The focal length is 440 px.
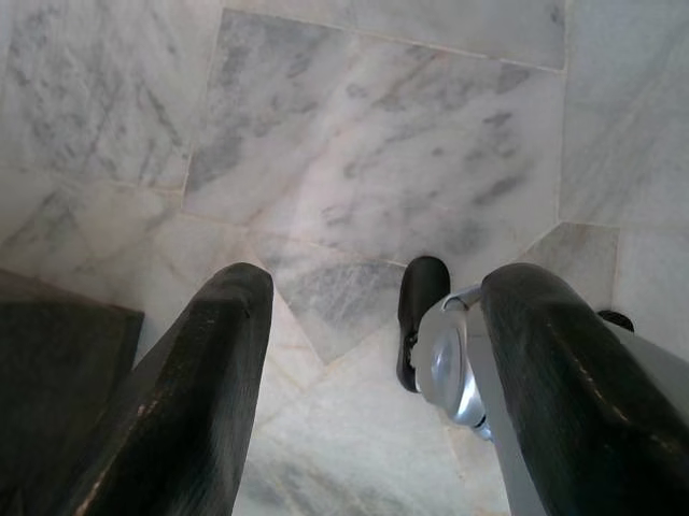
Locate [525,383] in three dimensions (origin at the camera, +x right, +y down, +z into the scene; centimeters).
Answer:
(3.2, 2.2, 7.9)

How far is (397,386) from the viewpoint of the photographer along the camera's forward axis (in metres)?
0.65

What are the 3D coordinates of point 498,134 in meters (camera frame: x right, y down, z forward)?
(0.218, -0.183, 0.630)

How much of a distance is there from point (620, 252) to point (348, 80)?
47.0cm

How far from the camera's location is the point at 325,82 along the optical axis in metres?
0.65

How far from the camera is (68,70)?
67.5cm

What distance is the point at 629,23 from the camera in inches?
24.21

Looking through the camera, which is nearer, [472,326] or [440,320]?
[472,326]

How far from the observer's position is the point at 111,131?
26.50 inches

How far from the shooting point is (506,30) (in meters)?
0.62

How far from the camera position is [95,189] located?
2.224ft

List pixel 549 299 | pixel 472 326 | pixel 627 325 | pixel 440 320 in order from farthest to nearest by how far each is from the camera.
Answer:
pixel 627 325, pixel 440 320, pixel 472 326, pixel 549 299

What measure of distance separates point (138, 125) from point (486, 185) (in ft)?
1.76

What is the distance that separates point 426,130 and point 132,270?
0.50m

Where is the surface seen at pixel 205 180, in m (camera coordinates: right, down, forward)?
(-0.220, -0.123, 0.664)

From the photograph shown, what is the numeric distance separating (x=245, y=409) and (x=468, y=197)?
60.3cm

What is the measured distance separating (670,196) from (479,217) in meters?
0.27

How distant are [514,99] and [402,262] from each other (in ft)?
0.94

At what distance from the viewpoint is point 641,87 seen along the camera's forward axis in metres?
0.62

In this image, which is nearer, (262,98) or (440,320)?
(440,320)

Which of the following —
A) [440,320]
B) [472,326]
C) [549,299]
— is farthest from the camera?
[440,320]

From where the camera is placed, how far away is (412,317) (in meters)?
0.61

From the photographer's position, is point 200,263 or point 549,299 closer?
point 549,299
